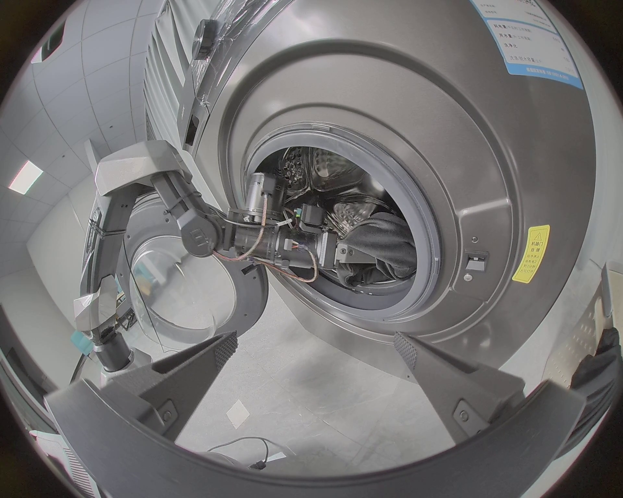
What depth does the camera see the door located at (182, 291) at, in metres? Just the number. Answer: 0.369
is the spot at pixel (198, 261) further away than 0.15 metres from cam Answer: yes
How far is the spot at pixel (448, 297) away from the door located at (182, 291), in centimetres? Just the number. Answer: 53.9
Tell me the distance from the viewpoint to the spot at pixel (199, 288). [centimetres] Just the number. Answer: 37.5
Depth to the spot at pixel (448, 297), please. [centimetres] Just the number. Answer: 15.1
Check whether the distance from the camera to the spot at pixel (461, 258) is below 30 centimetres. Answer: yes
